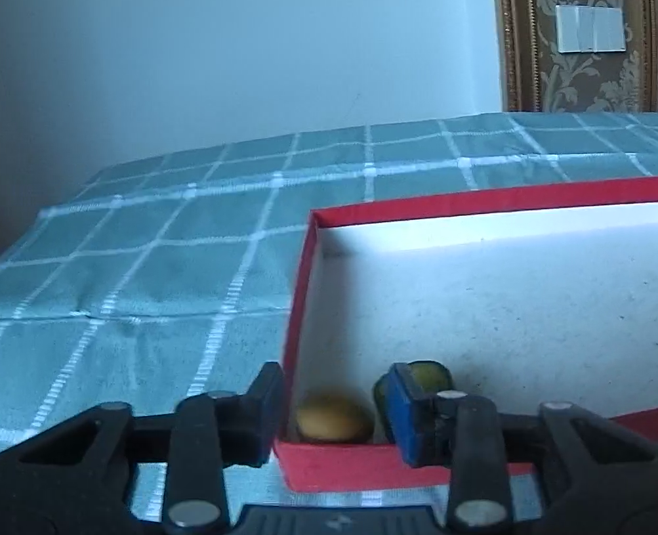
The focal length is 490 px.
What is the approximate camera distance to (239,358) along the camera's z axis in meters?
0.254

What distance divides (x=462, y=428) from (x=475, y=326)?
0.162m

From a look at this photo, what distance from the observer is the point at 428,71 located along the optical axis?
2.606ft

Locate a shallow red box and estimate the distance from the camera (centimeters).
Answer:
(483, 200), 30.4 centimeters

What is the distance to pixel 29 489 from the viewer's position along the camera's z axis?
0.192ft

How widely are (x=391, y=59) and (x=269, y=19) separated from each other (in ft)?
0.708

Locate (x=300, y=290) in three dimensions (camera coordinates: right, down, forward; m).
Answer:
(-0.014, 0.012, 0.248)

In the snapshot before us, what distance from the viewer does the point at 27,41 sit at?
63.4 cm

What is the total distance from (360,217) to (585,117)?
421mm

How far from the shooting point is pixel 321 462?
0.160m

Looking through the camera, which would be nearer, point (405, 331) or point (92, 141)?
point (405, 331)

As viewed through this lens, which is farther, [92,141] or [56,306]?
[92,141]

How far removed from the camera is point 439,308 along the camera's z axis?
0.854 ft

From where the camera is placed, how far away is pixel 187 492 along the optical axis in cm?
6.6

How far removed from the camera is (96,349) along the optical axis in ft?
0.894

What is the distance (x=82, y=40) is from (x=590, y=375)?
0.811 m

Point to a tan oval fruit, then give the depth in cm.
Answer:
(332, 417), 18.0 cm

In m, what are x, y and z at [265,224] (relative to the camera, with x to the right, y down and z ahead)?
(-0.051, -0.034, 0.388)

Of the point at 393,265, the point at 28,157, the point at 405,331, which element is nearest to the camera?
the point at 405,331
